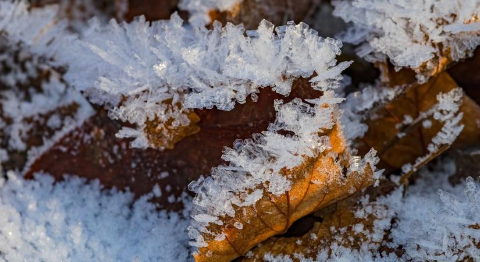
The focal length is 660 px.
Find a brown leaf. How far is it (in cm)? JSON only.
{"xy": [150, 162], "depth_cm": 13.7}
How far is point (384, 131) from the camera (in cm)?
13.7
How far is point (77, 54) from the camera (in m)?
0.14
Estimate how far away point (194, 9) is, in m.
0.15
